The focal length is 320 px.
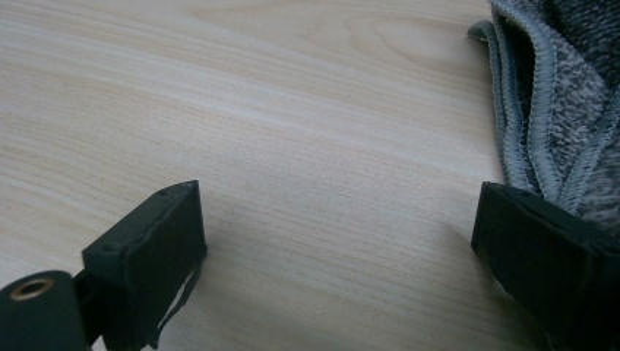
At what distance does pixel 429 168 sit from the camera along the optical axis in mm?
114

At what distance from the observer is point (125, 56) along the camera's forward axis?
143 millimetres

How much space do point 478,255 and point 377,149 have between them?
0.048 metres

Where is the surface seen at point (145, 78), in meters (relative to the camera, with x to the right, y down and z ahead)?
(-0.071, -0.042, 0.136)

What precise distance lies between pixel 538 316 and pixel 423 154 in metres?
0.063

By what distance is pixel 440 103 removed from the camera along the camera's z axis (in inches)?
5.05

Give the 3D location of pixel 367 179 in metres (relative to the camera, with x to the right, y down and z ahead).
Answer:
(0.021, 0.001, 0.113)

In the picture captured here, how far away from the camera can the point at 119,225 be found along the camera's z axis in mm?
64

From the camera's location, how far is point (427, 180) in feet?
0.369

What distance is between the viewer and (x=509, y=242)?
2.90 inches

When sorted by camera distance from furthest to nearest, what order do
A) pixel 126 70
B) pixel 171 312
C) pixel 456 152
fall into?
pixel 126 70, pixel 456 152, pixel 171 312

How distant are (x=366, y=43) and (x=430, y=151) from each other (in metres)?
0.062

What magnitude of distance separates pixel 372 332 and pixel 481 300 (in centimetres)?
3.4

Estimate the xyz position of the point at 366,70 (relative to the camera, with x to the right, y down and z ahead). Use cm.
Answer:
(2.5, -4.5, 13.7)

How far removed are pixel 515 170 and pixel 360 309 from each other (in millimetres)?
71

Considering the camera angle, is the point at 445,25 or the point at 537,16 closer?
the point at 537,16

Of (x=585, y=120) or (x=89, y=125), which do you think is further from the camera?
(x=89, y=125)

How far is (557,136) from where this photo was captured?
0.103 metres

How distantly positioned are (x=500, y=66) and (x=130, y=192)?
0.476 feet

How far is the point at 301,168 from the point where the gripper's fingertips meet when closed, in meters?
0.015

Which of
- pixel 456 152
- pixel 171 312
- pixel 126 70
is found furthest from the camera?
pixel 126 70

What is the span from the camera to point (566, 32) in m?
0.114

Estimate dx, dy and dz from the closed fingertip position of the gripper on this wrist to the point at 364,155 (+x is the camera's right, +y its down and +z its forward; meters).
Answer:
(0.012, -0.014, 0.005)

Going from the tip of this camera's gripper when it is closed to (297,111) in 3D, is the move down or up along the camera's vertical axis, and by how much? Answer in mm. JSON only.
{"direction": "up", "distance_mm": 32}

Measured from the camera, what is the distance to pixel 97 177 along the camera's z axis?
114mm

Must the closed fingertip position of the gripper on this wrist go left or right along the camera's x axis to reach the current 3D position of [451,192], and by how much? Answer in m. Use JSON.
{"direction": "right", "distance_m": 0.040}

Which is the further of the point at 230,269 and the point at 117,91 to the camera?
the point at 117,91
